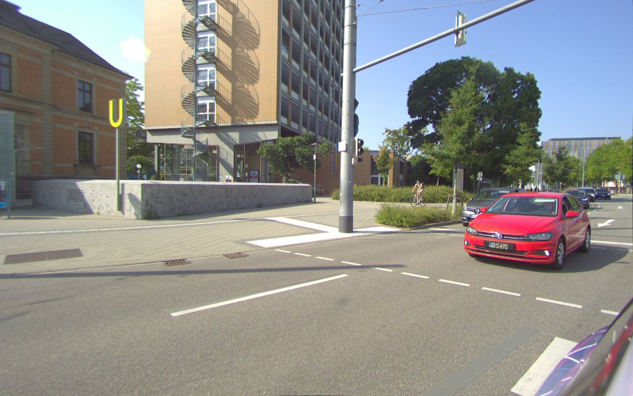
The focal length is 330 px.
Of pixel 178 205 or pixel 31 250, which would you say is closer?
pixel 31 250

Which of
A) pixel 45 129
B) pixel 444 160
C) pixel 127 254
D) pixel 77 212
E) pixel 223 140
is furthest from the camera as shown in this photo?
pixel 223 140

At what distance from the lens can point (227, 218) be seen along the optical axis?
43.2 feet

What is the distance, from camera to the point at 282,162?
32535 mm

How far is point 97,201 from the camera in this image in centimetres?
1354

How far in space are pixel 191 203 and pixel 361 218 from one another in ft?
24.9

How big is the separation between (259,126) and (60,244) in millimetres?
28991

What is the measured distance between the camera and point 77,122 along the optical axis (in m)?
26.7

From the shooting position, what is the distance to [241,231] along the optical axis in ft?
34.3

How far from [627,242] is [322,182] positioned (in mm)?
29746

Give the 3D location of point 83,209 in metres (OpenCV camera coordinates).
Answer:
(-9.74, 0.64, 13.97)

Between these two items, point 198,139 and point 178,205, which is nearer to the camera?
point 178,205

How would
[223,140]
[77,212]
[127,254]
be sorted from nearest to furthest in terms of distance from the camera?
[127,254]
[77,212]
[223,140]

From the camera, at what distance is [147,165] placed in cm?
4200

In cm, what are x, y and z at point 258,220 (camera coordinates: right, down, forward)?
(-208, 101, 1277)

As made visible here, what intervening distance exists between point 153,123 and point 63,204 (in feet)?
91.1

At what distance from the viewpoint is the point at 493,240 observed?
6640mm

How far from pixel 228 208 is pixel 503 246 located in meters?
13.0

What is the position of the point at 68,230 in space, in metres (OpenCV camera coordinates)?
(-7.16, 1.03, 9.59)

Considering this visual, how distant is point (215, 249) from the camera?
26.3 ft

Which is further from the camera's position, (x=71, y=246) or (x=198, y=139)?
(x=198, y=139)

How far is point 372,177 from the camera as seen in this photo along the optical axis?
3685cm

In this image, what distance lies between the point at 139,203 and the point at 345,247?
27.3 ft
